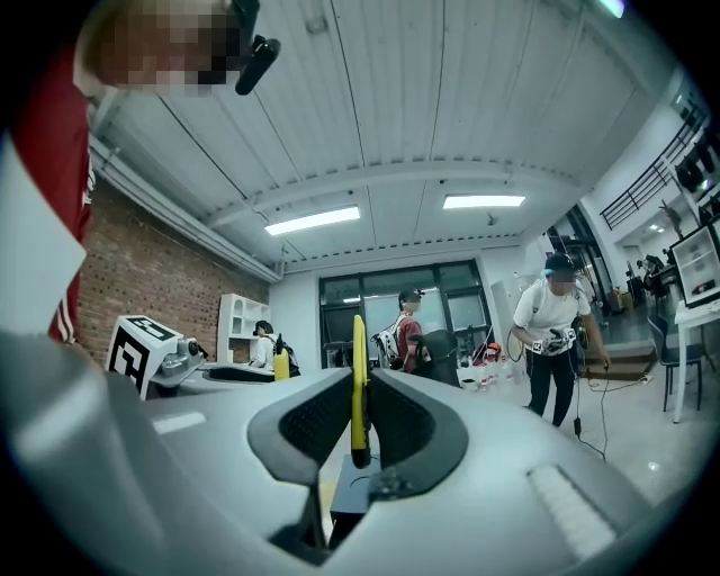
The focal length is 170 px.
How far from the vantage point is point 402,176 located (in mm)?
1541

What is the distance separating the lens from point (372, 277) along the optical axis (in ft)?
11.89

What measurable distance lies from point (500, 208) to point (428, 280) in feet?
6.30

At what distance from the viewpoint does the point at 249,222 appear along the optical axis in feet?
7.02

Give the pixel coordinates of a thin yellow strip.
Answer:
(358,383)

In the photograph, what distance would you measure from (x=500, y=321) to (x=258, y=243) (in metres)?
4.58

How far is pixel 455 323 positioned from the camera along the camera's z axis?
10.094 feet

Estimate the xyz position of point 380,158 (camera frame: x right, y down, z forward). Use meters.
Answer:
(0.180, -1.309, 1.507)

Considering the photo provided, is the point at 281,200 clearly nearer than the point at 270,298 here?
Yes

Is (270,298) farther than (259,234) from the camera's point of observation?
Yes

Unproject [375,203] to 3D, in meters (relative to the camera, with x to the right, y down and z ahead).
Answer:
(0.159, -1.095, 2.138)

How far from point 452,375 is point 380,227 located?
236.0 cm

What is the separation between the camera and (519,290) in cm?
230.2

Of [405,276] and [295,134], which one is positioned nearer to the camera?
[295,134]

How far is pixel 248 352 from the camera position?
95.51 inches

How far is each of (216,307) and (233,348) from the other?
0.67 meters

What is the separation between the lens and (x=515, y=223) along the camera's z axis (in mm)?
2530

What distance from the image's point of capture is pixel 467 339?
2.93 meters
